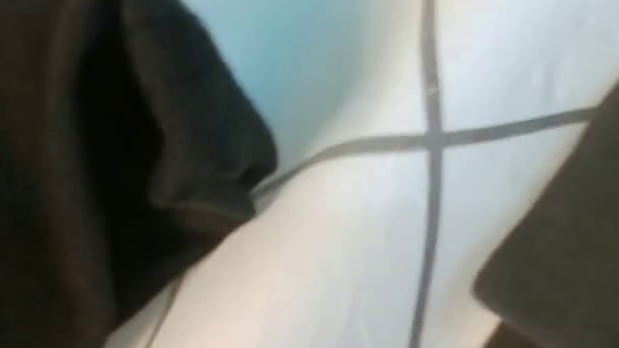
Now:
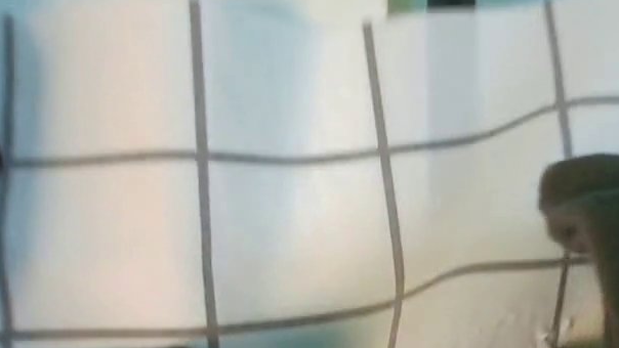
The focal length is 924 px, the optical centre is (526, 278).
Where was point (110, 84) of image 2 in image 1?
out of view
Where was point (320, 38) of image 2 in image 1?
out of view
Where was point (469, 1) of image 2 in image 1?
out of view
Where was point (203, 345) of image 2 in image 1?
out of view
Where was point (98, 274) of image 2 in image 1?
out of view
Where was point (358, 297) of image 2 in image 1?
out of view
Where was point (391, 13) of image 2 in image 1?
out of view
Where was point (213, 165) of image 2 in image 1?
out of view
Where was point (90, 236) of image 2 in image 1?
out of view
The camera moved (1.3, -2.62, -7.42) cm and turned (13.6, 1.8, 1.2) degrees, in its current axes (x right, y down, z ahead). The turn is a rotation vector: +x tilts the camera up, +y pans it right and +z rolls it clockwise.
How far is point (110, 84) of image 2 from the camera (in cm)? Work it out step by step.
Same point in image 1: out of view, so can't triangulate
Depth by eye ~ 21.2 cm
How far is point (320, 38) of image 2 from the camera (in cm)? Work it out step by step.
Same point in image 1: out of view, so can't triangulate
Depth by eye ~ 22.7 cm
